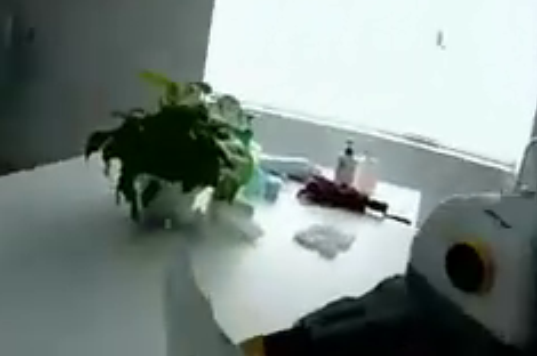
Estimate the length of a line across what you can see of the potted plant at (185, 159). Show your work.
Real size: about 31.9 cm
Opposite edges: (130, 113), (231, 198)
Size in pixels = sqrt((231 - 130)^2 + (198 - 113)^2) = 132 px
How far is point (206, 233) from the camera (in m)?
1.14
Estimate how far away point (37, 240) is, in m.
0.98
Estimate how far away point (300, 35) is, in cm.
237.2
